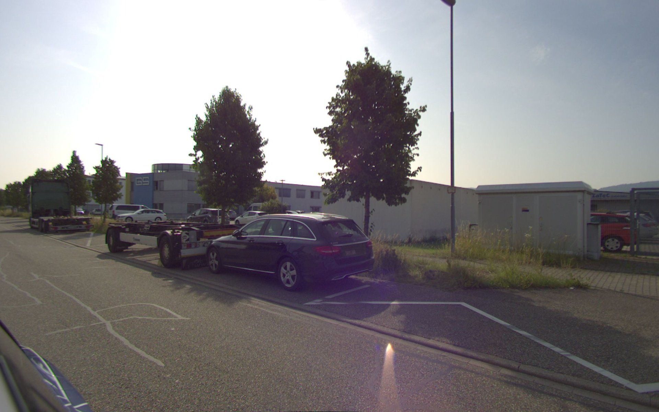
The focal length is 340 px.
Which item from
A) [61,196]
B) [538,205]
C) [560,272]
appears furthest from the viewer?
[61,196]

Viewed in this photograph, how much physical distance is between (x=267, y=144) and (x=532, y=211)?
31.3 ft

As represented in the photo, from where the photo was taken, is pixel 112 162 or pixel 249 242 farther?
pixel 112 162

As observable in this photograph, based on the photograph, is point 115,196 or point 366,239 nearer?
point 366,239

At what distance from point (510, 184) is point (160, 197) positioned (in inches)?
1982

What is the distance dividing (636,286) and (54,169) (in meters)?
45.8

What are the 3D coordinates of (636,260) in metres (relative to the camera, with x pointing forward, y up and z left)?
(10.10, -1.60, -9.20)

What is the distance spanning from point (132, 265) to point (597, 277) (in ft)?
38.5

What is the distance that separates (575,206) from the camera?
9870 mm

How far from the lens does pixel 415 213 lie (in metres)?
16.6

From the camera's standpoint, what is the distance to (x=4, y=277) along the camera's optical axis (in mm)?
7976

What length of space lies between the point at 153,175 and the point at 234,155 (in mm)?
45563

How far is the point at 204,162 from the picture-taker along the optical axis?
43.9 ft

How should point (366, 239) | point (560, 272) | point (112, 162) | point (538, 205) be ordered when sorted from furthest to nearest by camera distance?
point (112, 162) > point (538, 205) > point (560, 272) > point (366, 239)

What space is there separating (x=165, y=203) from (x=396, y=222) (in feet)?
142

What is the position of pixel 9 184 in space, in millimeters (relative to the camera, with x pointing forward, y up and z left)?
(63011, 3616, 57869)

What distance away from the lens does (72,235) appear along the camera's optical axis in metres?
21.7

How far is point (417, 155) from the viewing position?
9026mm

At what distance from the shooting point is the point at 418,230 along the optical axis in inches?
663

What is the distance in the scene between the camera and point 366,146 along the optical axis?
7.90 m

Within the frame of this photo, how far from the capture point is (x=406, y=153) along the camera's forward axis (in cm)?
926

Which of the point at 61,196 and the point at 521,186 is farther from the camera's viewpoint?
the point at 61,196

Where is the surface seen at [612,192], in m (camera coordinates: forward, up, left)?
(11.38, 0.40, -9.58)
